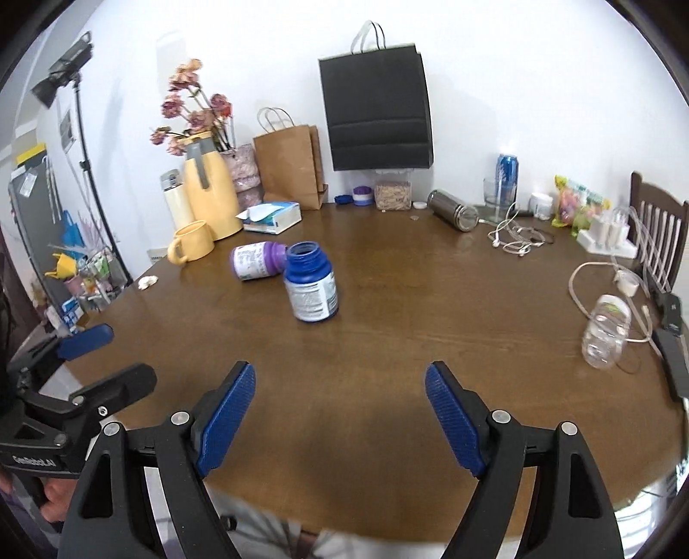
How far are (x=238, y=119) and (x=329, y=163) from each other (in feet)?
1.149

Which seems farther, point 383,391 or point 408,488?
point 383,391

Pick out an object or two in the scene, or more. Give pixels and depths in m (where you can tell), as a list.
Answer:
- chair (659, 232)
- purple bottle (257, 260): 0.430 m
- blue open-mouthed bottle (311, 283): 0.319 m
- clear plastic bottle (605, 331)

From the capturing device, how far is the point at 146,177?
922mm

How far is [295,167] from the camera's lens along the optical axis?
70.9 cm

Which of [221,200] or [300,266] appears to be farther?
[221,200]

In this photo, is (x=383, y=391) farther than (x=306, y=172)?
No

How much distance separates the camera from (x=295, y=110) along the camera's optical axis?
0.645m

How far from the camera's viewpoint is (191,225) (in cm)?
60.8

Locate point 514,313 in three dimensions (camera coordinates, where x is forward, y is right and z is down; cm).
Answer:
(31.6, 24.6, 3.0)

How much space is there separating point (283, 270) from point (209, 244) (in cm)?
28.7

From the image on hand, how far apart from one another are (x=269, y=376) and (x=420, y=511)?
21.7 centimetres

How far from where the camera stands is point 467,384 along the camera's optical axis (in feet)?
0.807

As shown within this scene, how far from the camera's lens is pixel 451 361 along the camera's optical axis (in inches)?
10.80

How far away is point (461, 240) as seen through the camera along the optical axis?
502 millimetres

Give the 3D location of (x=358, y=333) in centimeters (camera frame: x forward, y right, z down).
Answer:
(33.1, 2.3, 5.2)

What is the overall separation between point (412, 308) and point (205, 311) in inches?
13.12

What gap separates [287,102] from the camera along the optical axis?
0.631 metres
